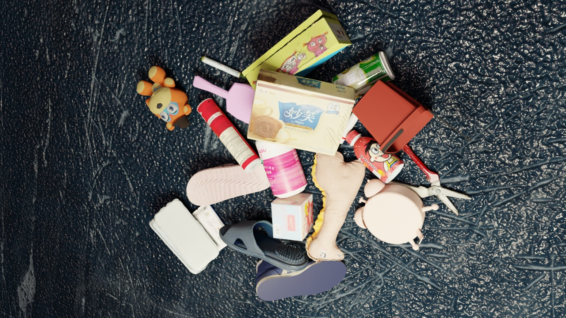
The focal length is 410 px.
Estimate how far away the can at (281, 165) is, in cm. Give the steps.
Edge pixels: (265, 141), (286, 197)
Actual size parallel to the image plane ≈ 14.7 cm
Size in pixels = √((286 − 265)² + (197 − 141)²) = 60 px
Depth = focal length × actual size ÷ size in pixels = 410 × 14.7 ÷ 60 = 100.5 cm
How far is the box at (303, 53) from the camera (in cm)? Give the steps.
Edge pixels: (250, 84), (340, 23)
Actual size parallel to the image plane ≈ 24.0 cm
Size in pixels = √((340 − 250)² + (84 − 23)²) = 109 px
Depth = focal length × actual size ÷ size in pixels = 410 × 24.0 ÷ 109 = 90.3 cm
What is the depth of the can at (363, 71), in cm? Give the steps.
Edge pixels: (332, 82), (386, 55)
Actual size parallel to the image plane ≈ 13.0 cm
Size in pixels = √((386 − 332)² + (82 − 55)²) = 60 px
Depth = focal length × actual size ÷ size in pixels = 410 × 13.0 ÷ 60 = 88.8 cm
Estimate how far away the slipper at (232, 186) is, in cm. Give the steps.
Edge pixels: (186, 193), (265, 172)
Actual size parallel to the image plane ≈ 21.9 cm
Size in pixels = √((265 − 186)² + (193 − 172)²) = 82 px
Depth = focal length × actual size ÷ size in pixels = 410 × 21.9 ÷ 82 = 109.5 cm
